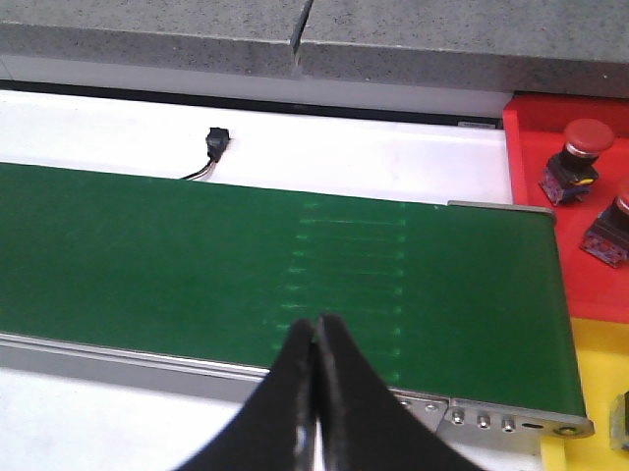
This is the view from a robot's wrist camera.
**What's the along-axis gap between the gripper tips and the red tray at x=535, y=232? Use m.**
Approx. 0.230 m

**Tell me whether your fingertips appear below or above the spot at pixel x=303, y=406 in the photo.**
Above

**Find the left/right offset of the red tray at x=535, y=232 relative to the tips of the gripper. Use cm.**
Right: 15.6 cm

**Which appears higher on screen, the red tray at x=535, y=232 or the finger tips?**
The red tray at x=535, y=232

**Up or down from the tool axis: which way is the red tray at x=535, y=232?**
Down

